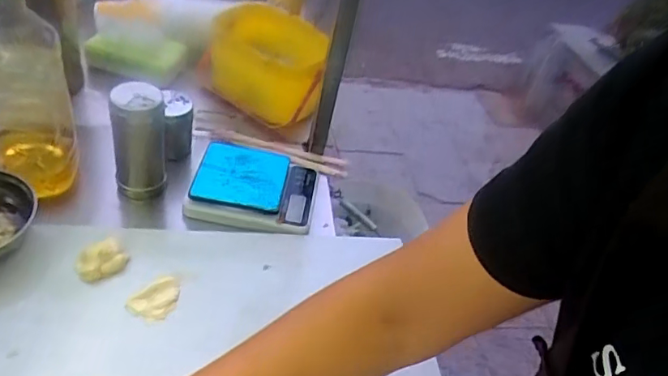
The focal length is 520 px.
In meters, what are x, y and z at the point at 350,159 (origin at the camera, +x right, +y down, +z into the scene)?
(0.070, -0.121, 2.206)

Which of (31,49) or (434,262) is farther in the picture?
(31,49)

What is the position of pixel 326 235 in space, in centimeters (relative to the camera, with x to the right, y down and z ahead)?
(-1.1, 6.6, 72.7)

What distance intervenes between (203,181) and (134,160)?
91 mm

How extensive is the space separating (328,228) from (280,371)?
368mm

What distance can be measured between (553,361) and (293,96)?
699 millimetres

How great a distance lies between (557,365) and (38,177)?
2.116 feet

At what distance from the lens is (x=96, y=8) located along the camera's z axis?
36.44 inches

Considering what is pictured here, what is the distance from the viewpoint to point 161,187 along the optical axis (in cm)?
73.4

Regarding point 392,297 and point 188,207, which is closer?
point 392,297

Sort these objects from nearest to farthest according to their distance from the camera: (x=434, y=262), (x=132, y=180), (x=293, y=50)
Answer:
(x=434, y=262), (x=132, y=180), (x=293, y=50)

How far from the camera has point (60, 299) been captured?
0.621 meters

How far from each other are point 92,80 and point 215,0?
258 mm

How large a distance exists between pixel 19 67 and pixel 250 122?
0.349 meters

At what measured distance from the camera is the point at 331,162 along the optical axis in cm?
83.4

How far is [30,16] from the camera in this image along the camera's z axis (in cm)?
56.9

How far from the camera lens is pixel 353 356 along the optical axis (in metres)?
0.381

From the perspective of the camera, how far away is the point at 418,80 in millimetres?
2816

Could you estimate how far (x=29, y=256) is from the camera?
2.011 feet

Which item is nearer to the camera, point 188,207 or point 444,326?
point 444,326

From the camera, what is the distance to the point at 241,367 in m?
0.379

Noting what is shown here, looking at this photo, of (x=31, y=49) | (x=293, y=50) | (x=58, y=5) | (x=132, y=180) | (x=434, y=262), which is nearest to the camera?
(x=434, y=262)

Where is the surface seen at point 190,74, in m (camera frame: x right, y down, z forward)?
(-0.252, -0.198, 0.917)
